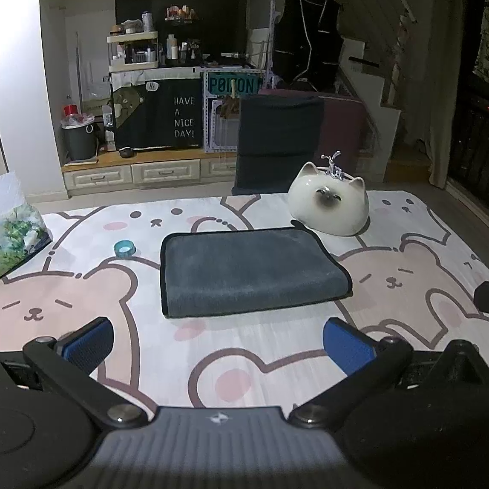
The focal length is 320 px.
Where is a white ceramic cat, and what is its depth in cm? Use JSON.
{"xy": [331, 205], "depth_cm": 59.1}
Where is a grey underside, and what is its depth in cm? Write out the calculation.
Pixel: (217, 272)
Edge pixels: (164, 277), (336, 264)
Size in pixels = sqrt((336 - 164)**2 + (277 - 264)**2) = 172 px
Actual size ~ 28.8 cm
Distance = focal length * actual size / size in pixels = 320 * 28.8 / 172 = 53.6 cm
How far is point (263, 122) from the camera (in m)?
1.221
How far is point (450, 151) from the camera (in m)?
2.350
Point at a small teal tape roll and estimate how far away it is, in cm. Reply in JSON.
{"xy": [125, 247], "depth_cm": 57.2}
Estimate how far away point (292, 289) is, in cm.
47.3
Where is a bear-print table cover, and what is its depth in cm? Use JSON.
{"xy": [416, 276], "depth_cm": 52.9}
